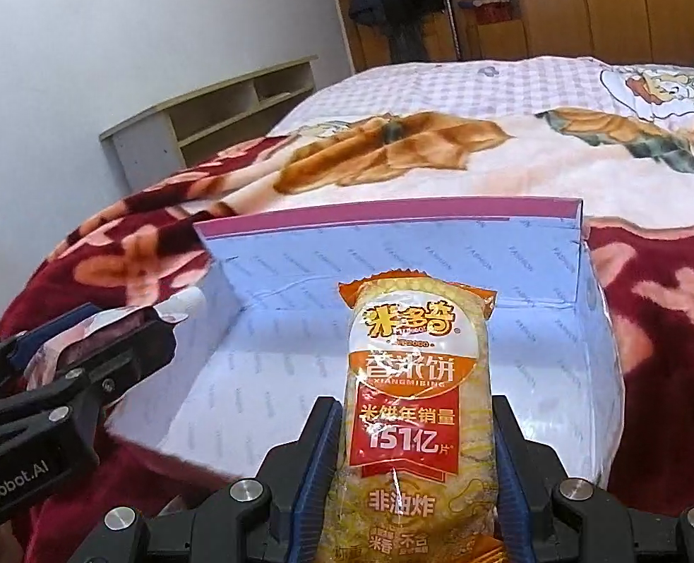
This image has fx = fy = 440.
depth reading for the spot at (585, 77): 744mm
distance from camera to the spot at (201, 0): 1839mm
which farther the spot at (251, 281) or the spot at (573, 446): The spot at (251, 281)
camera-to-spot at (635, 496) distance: 154mm
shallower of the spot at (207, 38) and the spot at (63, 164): The spot at (63, 164)
